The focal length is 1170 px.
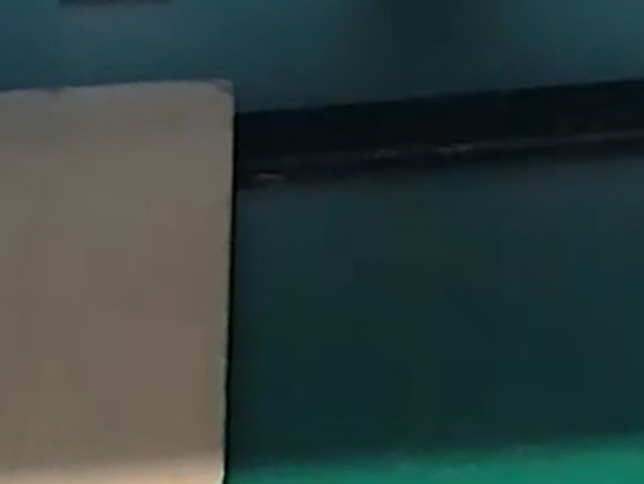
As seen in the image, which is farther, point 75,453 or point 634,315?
point 634,315

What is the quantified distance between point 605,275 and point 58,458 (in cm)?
23.9

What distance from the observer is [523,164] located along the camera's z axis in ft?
1.714

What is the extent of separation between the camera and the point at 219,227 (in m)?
0.489

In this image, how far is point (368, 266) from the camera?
47.0 cm

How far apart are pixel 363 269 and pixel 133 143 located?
131 mm

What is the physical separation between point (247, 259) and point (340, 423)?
3.48 inches

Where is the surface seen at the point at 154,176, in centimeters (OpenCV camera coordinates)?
(-7.4, -2.9, 51.2)

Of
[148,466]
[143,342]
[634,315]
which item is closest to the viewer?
[148,466]

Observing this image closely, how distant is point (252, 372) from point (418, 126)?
0.154 meters

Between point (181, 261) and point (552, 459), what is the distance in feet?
0.553

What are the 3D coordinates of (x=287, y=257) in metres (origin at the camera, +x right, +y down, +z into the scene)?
(-0.014, 0.006, 0.475)

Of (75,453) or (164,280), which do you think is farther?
(164,280)

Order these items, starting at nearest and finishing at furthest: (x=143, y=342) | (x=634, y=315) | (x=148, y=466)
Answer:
(x=148, y=466), (x=143, y=342), (x=634, y=315)

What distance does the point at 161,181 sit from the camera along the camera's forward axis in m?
0.509

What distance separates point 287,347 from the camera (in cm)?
44.1

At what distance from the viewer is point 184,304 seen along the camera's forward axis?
0.459m

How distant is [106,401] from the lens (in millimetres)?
425

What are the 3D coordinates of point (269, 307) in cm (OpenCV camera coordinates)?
(-2.1, 2.6, 45.6)

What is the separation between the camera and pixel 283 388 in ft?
1.404

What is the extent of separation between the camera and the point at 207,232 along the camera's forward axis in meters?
0.486

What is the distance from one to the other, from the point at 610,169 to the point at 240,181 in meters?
0.168

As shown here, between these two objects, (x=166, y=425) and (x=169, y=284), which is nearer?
(x=166, y=425)
